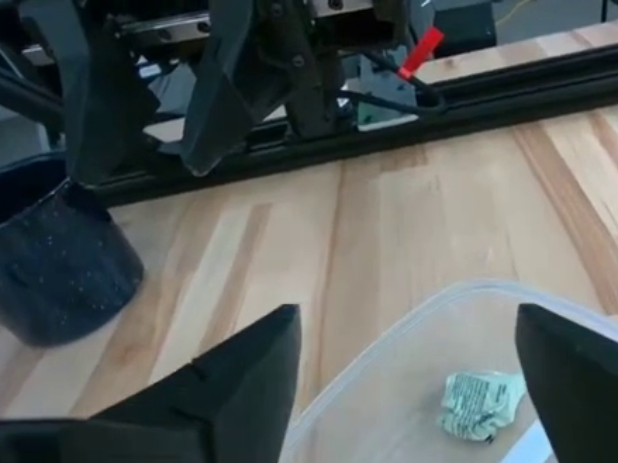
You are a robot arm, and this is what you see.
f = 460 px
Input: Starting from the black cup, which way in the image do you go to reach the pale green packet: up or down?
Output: down
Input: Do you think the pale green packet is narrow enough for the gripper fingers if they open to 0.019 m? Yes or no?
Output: no
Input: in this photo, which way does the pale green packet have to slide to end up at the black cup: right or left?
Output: left
